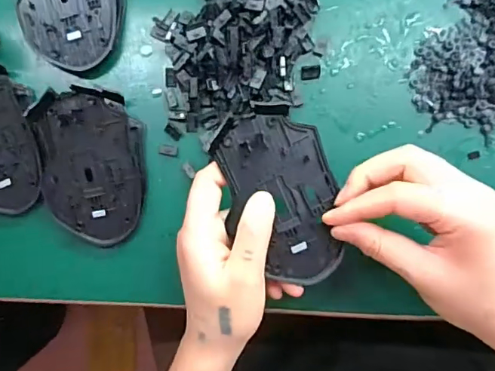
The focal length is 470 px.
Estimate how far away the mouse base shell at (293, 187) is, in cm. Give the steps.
Edge pixels: (257, 107), (297, 285)
True size ≈ 11.7 cm
Size in the image = √((297 − 257)² + (285 − 107)²) = 182 px
Depth = focal length × true size ÷ size in the image = 470 × 11.7 ÷ 182 = 30.2 cm
